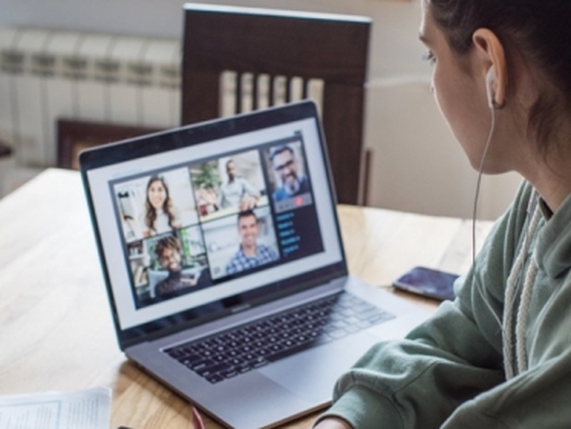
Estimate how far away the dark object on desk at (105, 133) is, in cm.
282.8
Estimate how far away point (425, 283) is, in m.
1.515
